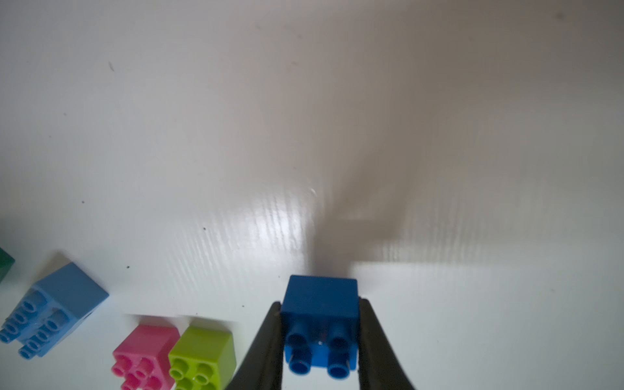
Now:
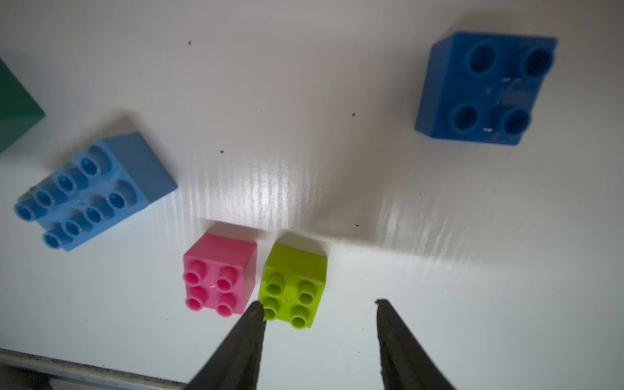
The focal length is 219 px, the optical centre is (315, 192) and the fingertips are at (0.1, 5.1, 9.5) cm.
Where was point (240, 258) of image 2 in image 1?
[156, 347]
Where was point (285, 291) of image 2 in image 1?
[188, 373]
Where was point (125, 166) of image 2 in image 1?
[55, 297]
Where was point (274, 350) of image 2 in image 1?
out of view
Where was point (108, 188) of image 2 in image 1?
[47, 315]
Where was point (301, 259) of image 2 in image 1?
[202, 342]
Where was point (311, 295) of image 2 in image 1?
[204, 377]
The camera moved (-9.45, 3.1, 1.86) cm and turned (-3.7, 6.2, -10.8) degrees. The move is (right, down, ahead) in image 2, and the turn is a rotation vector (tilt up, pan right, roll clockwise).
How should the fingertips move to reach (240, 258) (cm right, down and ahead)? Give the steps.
Same point in image 1: (156, 347)
Lens distortion: small
Without the rotation = (156, 347) rotated by (3.7, -6.2, 10.8) degrees = (97, 304)
Parallax in x = 97 − 240 = -143 px
Pixels from centre = 97 − 315 = -218 px
Depth = (focal length × move right − pixels from centre × move ahead) / parallax = (219 × (-9.45) − (-218) × 1.86) / (-143) = (-2069.55 − (-405.48)) / (-143) = -1664.07 / (-143) = 11.6 cm
Right of the camera ≈ -3.9 cm
Down from the camera ≈ 3.3 cm
Offset = (right, down, depth) − fingertips = (-3.9, 3.3, 11.6) − (0.1, 5.1, 9.5) = (-4.0, -1.8, 2.1) cm
Between the fingers? no
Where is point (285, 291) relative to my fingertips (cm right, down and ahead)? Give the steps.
Same point in image 1: (188, 373)
Lens distortion: small
Without the rotation = (188, 373) rotated by (3.7, -6.2, 10.8) degrees = (129, 334)
Parallax in x = 129 − 285 = -156 px
Pixels from centre = 129 − 315 = -186 px
Depth = (focal length × move right − pixels from centre × move ahead) / parallax = (219 × (-9.45) − (-186) × 1.86) / (-156) = (-2069.55 − (-345.96)) / (-156) = -1723.59 / (-156) = 11.0 cm
Right of the camera ≈ -1.5 cm
Down from the camera ≈ 4.6 cm
Offset = (right, down, depth) − fingertips = (-1.5, 4.6, 11.0) − (0.1, 5.1, 9.5) = (-1.6, -0.5, 1.5) cm
Between the fingers? maybe
